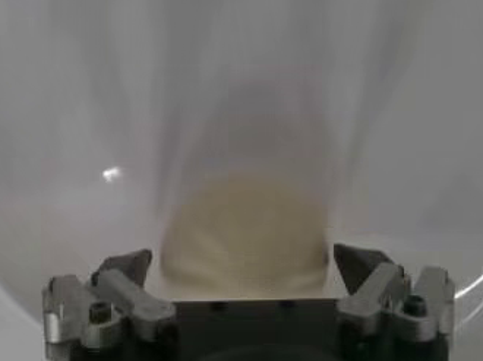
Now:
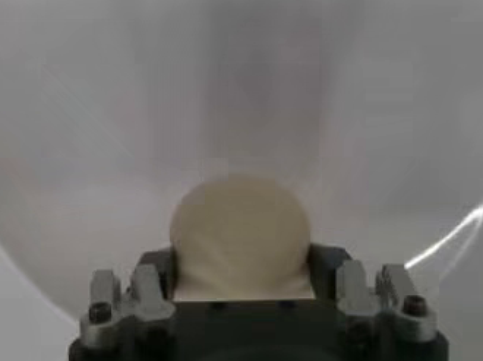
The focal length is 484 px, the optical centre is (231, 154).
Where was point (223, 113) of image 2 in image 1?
[237, 104]
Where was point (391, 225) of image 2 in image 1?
[427, 242]
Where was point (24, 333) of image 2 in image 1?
[1, 348]
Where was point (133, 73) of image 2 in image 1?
[134, 54]
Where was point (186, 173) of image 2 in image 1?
[192, 173]
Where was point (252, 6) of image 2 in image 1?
out of view
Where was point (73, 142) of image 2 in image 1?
[62, 133]
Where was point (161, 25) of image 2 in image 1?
out of view
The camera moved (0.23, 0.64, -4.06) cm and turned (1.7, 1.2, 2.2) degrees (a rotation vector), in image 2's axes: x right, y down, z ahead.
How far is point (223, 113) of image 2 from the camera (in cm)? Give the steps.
Same point in image 1: (237, 104)
Lens distortion: small
Without the rotation = (237, 104) rotated by (-1.7, -1.2, -2.2) degrees = (225, 118)
Shift in y = 118 - 113 = 5 px, too small to triangulate
Estimated depth: about 28.0 cm
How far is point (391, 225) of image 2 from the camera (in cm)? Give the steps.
Same point in image 1: (427, 242)
Lens distortion: small
Without the rotation = (427, 242) rotated by (-1.7, -1.2, -2.2) degrees = (420, 249)
Shift in x = 420 - 391 = 29 px
Pixels from centre = 420 - 231 = 189 px
Depth = (focal length * move right - pixels from centre * move ahead) / shift = (484 * 0.23 - 189 * (-4.06)) / 29 = (111.32 - (-767.34)) / 29 = 878.66 / 29 = 30.3 cm
